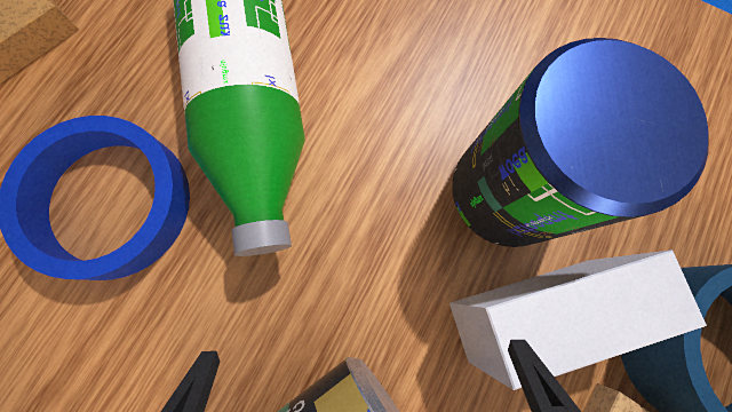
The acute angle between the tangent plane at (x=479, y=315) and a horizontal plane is 90°.
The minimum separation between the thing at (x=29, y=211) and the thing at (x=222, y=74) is 17 millimeters.
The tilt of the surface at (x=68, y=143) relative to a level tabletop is 89°.
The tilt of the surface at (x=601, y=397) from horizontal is 90°.
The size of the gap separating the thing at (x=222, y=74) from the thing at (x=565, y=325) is 97 millimeters.
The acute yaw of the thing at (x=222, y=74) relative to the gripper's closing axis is 81°.
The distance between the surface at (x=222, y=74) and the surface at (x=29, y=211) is 144 millimeters.
